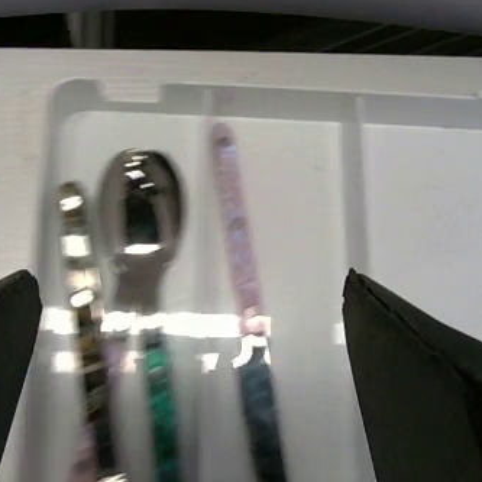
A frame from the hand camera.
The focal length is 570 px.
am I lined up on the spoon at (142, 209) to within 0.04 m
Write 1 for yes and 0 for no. 0
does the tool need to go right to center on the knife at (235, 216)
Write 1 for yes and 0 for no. 1
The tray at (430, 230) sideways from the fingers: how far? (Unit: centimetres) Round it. Right 13 cm
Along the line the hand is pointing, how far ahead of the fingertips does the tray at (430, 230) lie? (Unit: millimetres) 115 mm
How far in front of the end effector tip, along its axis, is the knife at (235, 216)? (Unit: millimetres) 113 mm
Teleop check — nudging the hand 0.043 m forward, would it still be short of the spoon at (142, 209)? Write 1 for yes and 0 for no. 1
